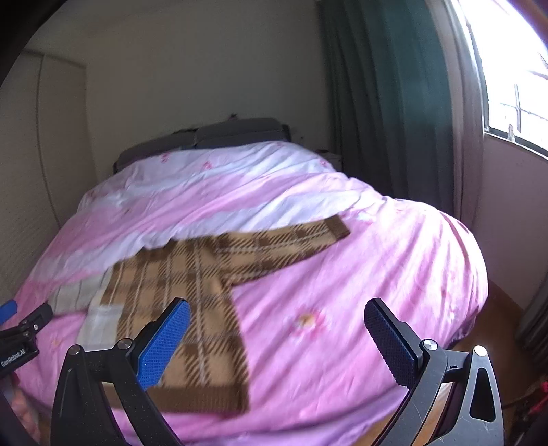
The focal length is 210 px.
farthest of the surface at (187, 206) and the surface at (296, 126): surface at (296, 126)
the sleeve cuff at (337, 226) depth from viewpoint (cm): 49.3
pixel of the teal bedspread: Not in frame
